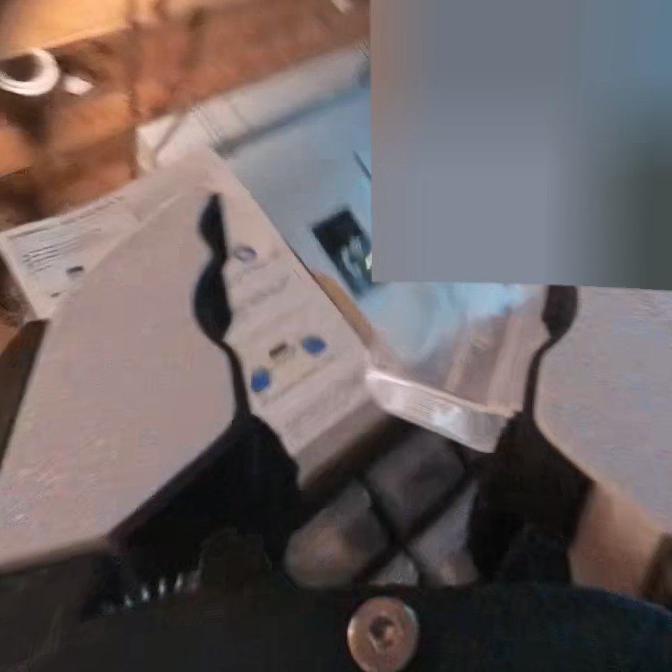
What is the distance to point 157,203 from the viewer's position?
76.6 cm

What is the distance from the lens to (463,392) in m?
0.122

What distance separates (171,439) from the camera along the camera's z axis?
76 mm

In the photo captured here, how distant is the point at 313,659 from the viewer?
54mm

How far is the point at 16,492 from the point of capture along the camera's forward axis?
0.073m

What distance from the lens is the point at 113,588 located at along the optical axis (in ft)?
0.218

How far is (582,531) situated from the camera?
0.226ft

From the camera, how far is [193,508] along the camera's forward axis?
71mm

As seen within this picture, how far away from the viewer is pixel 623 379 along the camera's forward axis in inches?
3.02
